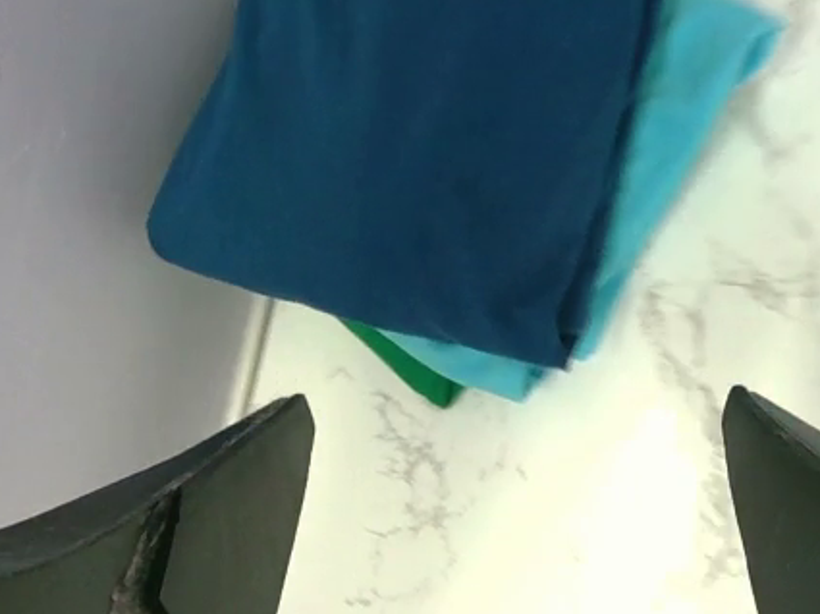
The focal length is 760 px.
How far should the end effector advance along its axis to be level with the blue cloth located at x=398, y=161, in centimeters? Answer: 17.1
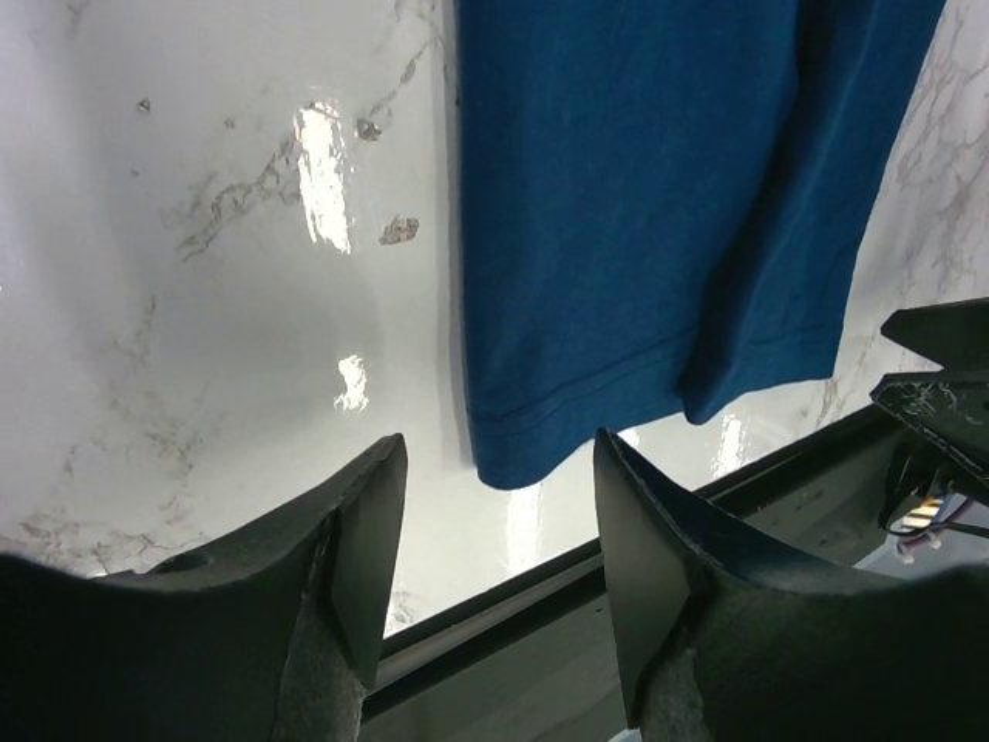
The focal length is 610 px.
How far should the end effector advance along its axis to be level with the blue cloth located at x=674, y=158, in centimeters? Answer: 8.8
